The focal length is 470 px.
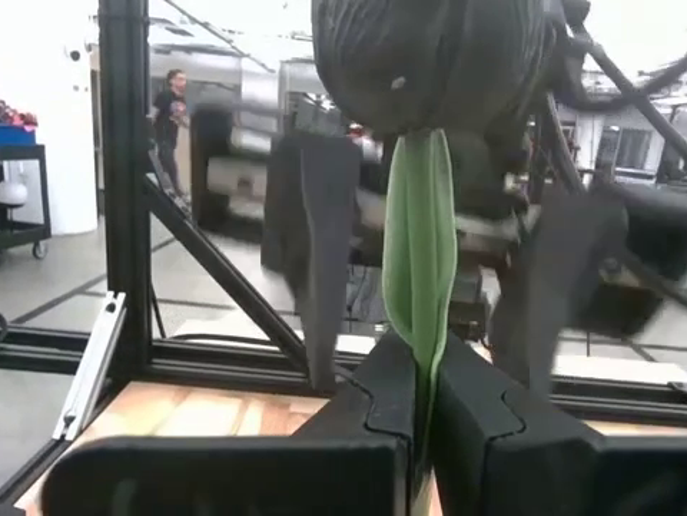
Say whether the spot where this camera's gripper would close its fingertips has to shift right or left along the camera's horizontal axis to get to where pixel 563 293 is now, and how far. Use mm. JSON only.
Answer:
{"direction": "right", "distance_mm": 51}

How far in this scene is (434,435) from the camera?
84 mm

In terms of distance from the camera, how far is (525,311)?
142 mm

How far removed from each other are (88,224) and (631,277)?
4.26m

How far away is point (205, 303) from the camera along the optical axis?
2963 mm

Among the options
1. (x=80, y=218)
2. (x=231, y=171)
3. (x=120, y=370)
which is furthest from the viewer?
(x=80, y=218)

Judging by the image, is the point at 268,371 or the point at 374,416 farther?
the point at 268,371

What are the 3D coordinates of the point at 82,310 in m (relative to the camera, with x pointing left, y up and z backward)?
(1.447, -0.290, -2.657)

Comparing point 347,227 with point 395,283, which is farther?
point 347,227

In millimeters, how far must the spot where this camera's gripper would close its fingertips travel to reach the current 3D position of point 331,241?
41

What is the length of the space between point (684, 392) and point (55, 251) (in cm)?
398.4

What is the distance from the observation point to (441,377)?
80 mm

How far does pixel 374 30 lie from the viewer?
0.288 feet

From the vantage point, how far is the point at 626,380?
1.974ft

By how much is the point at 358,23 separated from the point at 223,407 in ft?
1.60

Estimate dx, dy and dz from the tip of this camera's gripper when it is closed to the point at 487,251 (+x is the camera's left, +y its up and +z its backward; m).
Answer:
(-0.037, 0.021, -0.064)

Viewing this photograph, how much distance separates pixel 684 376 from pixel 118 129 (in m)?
0.80

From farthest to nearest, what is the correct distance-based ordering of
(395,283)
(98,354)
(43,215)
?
1. (43,215)
2. (98,354)
3. (395,283)

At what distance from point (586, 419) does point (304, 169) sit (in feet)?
1.76

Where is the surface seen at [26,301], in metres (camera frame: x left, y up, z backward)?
(1.776, -0.245, -2.699)

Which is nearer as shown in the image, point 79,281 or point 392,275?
point 392,275

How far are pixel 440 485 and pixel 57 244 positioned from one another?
14.092ft

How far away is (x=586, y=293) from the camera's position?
0.15m

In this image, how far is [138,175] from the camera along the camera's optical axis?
1.591 ft

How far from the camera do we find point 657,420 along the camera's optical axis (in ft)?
1.75

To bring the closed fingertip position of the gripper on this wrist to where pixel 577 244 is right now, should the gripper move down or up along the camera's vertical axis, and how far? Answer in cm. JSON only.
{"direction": "up", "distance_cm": 2.3}

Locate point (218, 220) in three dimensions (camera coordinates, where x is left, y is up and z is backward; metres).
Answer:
(0.048, 0.015, -0.182)
